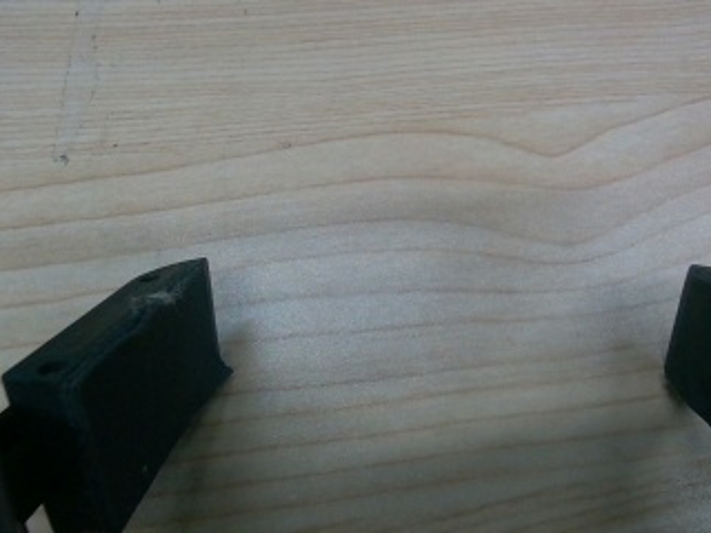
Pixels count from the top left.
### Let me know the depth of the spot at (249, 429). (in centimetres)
Approximately 9.7 centimetres

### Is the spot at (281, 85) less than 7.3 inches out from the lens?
Yep

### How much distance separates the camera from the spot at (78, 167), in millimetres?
Approximately 125 millimetres

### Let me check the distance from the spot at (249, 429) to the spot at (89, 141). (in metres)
Approximately 0.085 metres

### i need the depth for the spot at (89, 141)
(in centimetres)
Approximately 12.8 centimetres

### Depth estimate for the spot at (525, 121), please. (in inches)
Approximately 4.8 inches

